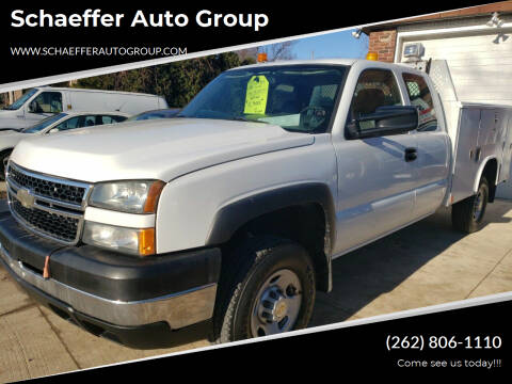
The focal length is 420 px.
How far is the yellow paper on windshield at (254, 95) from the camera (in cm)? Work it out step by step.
Opposite edges: (259, 75), (254, 115)
Actual size ≈ 31.6 cm
Size in the image = √((259 - 254)² + (115 - 75)²) = 40 px
Depth = focal length · actual size / size in the image = 420 · 31.6 / 40 = 331.8 cm
